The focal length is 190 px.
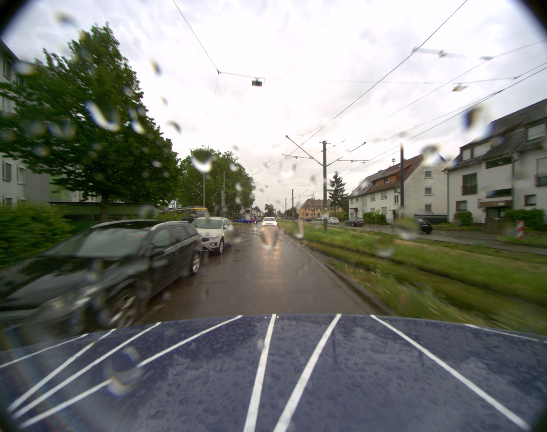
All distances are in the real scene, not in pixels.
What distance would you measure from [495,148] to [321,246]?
21474mm

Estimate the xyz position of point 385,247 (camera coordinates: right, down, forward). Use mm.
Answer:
(5060, 1316, 8736)

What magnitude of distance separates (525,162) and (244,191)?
1492 inches

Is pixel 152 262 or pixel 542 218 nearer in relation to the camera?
pixel 152 262

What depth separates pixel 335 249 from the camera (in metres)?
8.74

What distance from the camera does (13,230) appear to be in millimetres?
4528

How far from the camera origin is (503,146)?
1731cm

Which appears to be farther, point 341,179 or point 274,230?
point 341,179

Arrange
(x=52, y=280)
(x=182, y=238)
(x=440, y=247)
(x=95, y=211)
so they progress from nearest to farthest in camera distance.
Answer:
(x=52, y=280)
(x=182, y=238)
(x=440, y=247)
(x=95, y=211)

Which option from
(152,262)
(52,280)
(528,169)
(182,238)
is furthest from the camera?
(528,169)

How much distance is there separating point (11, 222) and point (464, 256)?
13.8m

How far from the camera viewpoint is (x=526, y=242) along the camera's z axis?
33.1 feet

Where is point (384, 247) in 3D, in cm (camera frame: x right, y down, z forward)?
(497, 133, 869)

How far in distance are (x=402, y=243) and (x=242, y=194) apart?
3234cm

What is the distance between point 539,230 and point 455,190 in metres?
8.37

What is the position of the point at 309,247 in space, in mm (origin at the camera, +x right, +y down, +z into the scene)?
(1717, 1465, 9557)

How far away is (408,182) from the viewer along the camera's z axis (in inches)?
1191

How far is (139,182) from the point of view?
10720mm

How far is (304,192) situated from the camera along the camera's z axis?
3879 cm

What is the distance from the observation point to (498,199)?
56.6 feet

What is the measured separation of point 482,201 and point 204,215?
33810 millimetres

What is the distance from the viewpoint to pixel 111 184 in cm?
1041

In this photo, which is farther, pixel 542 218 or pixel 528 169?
pixel 528 169
